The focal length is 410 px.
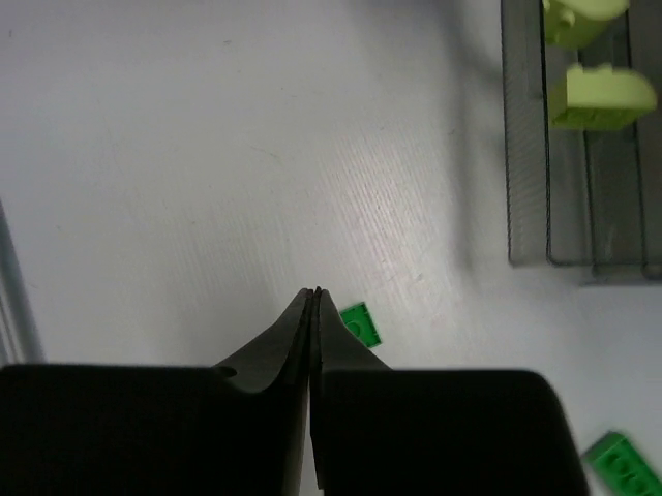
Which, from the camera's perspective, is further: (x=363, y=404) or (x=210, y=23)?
(x=210, y=23)

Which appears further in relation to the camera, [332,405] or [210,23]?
[210,23]

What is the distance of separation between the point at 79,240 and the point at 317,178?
18.4cm

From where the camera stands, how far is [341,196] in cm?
30.2

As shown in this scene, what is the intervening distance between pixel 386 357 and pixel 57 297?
9.67 inches

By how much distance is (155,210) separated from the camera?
0.302 meters

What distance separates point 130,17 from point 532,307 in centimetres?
38.0

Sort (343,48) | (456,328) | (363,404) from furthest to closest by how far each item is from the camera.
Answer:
(343,48) → (456,328) → (363,404)

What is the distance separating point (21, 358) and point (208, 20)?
0.292m

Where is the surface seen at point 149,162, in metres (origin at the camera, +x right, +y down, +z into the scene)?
(-0.138, -0.069, 0.305)

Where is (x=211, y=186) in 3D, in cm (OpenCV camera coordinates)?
(-9.0, -5.1, 30.3)

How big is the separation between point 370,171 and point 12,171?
0.273 m

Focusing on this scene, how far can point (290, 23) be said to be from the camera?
1.034 feet

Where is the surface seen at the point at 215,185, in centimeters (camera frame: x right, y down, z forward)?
(-8.7, -5.2, 30.3)

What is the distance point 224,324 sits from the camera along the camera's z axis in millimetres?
293

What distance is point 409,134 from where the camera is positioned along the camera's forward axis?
0.306 metres

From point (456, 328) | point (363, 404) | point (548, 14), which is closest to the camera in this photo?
point (363, 404)

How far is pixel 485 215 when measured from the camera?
0.300 m

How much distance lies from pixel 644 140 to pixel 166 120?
0.331 metres

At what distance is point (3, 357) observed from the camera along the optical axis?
0.962 ft

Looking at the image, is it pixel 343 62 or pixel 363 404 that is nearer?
pixel 363 404

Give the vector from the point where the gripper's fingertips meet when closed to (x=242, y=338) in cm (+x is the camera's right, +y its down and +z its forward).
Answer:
(-5.8, 4.4, 14.3)

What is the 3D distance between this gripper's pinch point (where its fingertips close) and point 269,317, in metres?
0.152

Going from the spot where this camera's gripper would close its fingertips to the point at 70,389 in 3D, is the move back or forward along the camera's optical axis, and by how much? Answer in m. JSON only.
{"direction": "back", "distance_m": 0.116}

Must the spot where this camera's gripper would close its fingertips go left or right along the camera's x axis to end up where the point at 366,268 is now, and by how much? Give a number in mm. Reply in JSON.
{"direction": "right", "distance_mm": 32}

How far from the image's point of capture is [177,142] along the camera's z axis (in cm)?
30.7

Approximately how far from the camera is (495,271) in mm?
296
